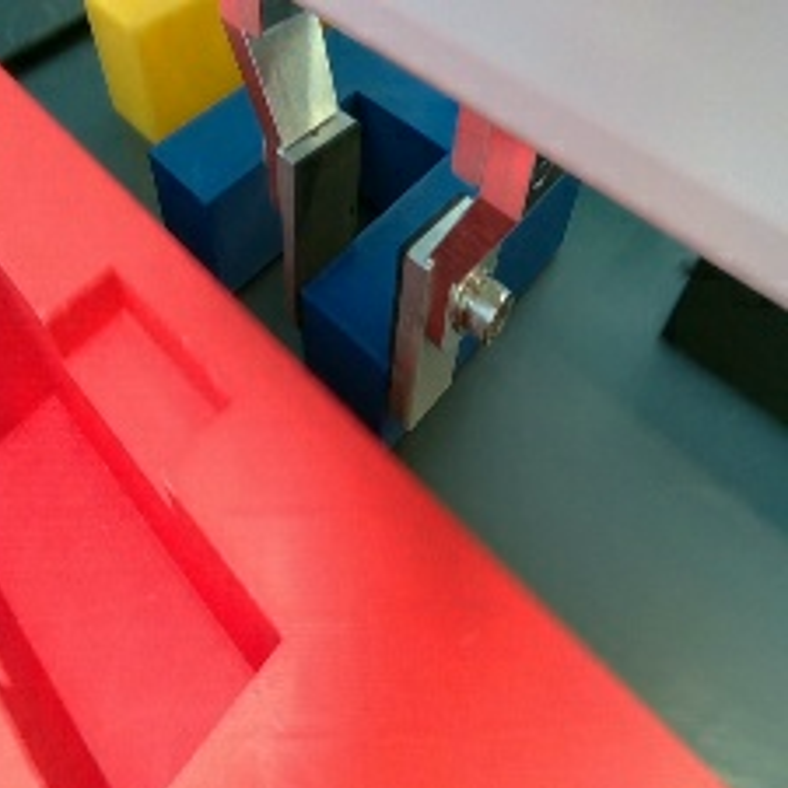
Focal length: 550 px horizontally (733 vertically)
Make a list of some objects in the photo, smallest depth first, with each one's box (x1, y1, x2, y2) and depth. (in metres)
- black block: [662, 259, 788, 424], 0.162 m
- yellow block: [88, 0, 242, 144], 0.212 m

